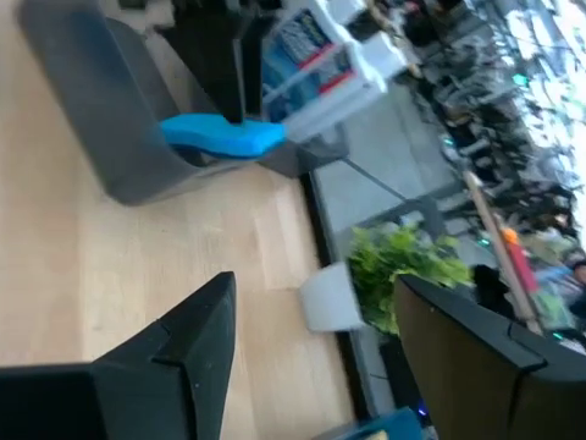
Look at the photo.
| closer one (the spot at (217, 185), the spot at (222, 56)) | The spot at (222, 56) |
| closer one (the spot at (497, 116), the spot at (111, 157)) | The spot at (111, 157) |
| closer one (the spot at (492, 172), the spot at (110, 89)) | The spot at (110, 89) |
